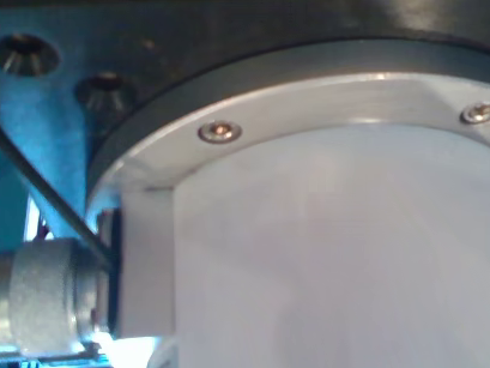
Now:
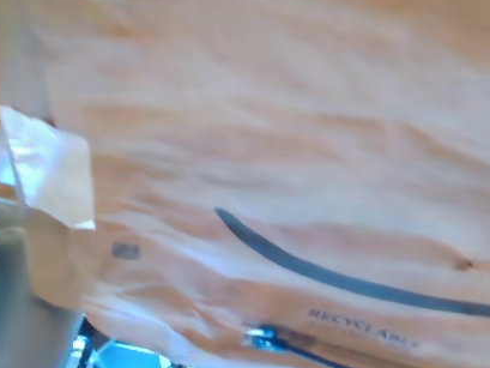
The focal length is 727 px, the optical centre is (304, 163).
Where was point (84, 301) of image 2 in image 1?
out of view
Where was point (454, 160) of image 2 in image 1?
out of view
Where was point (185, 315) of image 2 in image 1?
out of view
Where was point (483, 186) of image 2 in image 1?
out of view
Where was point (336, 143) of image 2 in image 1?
out of view
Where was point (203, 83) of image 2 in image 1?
out of view
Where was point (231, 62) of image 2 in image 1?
out of view
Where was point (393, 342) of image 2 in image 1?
out of view
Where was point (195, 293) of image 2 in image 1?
out of view
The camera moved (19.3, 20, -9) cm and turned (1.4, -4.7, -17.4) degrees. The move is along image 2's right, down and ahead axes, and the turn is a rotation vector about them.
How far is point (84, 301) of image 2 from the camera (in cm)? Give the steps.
Same point in image 1: out of view, so can't triangulate
Depth by eye ≈ 60.6 cm
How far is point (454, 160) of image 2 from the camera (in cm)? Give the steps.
Same point in image 1: out of view, so can't triangulate
Depth by eye ≈ 35.4 cm
